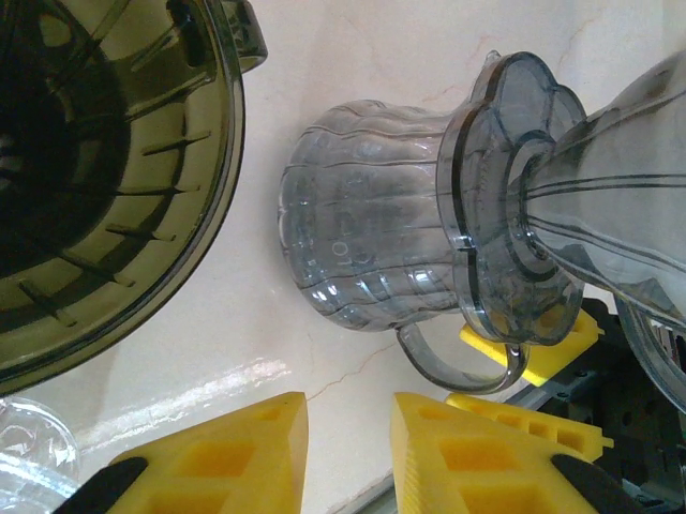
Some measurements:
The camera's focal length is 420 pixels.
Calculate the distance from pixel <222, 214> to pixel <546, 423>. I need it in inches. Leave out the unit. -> 6.2
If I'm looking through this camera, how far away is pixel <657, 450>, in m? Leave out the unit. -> 0.160
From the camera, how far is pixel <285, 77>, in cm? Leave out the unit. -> 19.2
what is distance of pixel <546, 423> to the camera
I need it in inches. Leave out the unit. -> 6.8
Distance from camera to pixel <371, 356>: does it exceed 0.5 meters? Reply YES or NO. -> NO.
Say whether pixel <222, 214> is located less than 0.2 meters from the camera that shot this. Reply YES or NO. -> YES.
